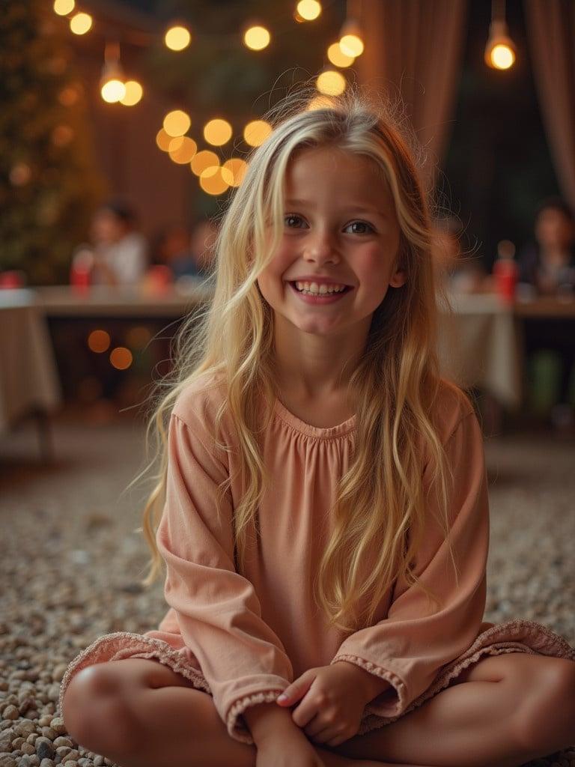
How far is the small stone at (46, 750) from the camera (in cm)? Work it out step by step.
Edge pixels: (41, 736), (41, 760)
True span ≈ 3.7 cm
Span in pixels = 760 − 736 = 24 px
Focal length ≈ 870 px
Distance = focal length × true span / span in pixels = 870 × 3.7 / 24 = 134.1 cm
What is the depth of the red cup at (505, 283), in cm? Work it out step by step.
Edge pixels: (506, 258), (506, 302)
True span ≈ 20.3 cm
Span in pixels = 302 − 258 = 44 px
Distance = focal length × true span / span in pixels = 870 × 20.3 / 44 = 401.4 cm
